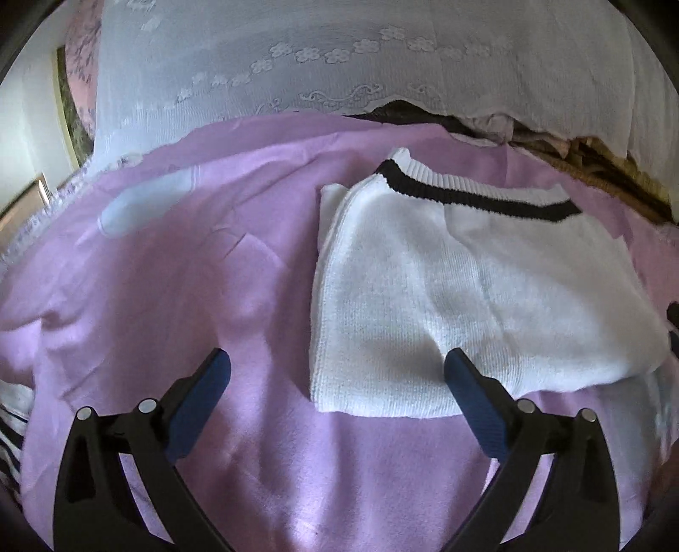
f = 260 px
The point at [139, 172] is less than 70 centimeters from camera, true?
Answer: yes
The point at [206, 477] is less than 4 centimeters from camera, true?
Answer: no
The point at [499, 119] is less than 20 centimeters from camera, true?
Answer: no
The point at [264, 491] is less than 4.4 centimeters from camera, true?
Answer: no
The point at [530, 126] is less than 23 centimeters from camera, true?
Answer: no
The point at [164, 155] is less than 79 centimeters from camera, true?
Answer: yes
